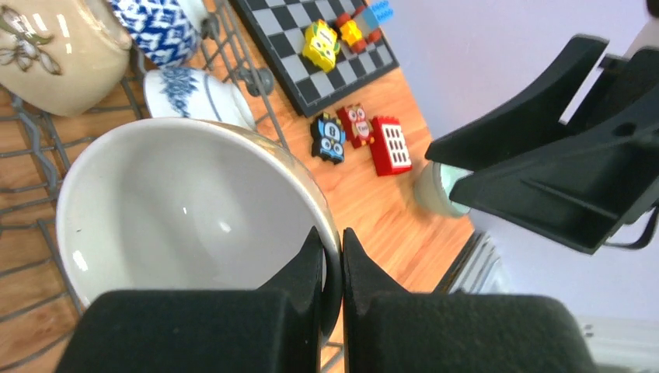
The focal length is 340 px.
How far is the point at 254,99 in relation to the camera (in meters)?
0.436

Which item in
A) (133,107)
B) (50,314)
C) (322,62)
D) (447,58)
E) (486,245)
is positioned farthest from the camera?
(486,245)

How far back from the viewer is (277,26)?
469 millimetres

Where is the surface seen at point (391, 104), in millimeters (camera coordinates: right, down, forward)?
(110, -168, 660)

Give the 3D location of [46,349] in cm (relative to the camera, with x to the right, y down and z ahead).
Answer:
(-21.2, 11.7, 24.3)

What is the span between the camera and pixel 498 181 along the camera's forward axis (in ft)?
0.558

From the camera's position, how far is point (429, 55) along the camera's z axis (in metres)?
0.725

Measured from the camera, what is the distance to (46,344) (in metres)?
0.244

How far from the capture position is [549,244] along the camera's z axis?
0.735m

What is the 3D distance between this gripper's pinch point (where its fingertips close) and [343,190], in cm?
35.5

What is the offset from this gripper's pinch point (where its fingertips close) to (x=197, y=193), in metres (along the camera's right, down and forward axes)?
(-0.066, -0.017, 0.013)

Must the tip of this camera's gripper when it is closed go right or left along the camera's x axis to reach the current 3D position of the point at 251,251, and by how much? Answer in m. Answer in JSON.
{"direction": "left", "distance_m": 0.044}

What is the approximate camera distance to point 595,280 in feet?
2.310

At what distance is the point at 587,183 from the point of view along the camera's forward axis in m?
0.171

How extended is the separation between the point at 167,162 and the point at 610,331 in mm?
870

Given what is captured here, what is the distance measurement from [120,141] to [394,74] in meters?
0.653

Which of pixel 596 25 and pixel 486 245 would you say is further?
pixel 486 245

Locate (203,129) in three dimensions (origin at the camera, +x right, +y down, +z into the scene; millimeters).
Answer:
(-44, -20, 110)

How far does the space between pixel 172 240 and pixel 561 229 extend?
204 millimetres

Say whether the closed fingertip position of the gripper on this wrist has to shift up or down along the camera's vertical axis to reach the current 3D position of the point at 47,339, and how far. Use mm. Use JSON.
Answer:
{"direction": "down", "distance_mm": 92}

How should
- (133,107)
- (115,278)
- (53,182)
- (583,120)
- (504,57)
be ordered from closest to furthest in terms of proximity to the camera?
(115,278), (583,120), (53,182), (133,107), (504,57)

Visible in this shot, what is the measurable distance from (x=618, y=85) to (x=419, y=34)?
0.606 m

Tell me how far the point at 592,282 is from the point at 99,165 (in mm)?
890

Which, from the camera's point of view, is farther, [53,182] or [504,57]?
[504,57]

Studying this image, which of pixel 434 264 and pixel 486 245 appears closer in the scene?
pixel 434 264

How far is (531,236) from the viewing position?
2.466 feet
